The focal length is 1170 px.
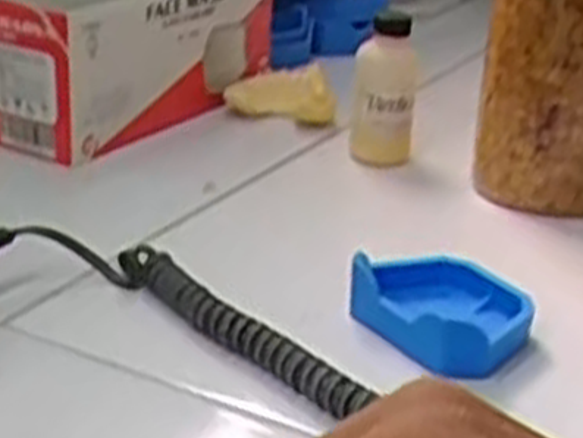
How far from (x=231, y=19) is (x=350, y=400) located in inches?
14.44

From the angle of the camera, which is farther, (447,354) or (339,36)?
(339,36)

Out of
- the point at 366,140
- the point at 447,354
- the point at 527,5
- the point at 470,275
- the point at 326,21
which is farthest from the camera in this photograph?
the point at 326,21

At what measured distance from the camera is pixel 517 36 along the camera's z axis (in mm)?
605

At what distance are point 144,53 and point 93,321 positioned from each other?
8.42 inches

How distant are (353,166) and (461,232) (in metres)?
0.082

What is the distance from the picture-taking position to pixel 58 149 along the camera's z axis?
658mm

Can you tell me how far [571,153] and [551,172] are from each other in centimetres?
1.5

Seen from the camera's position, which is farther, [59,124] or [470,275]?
[59,124]

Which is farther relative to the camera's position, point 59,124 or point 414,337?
point 59,124

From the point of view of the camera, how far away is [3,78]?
66.4 centimetres

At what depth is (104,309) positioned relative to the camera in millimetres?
525

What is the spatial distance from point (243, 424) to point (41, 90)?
0.935ft

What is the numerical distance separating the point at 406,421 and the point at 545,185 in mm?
433

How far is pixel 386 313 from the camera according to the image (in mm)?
493

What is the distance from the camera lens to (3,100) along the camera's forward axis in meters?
0.669

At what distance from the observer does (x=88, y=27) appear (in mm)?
639

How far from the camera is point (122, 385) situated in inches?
18.19

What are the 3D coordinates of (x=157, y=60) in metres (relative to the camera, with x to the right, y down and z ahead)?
(-0.078, -0.092, 0.693)

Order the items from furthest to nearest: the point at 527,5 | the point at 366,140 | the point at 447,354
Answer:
1. the point at 366,140
2. the point at 527,5
3. the point at 447,354

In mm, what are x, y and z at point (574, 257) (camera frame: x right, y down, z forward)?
(149, 20, 610)

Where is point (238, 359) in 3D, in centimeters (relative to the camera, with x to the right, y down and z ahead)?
(-2.1, 5.6, 47.1)

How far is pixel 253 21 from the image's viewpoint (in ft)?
2.558
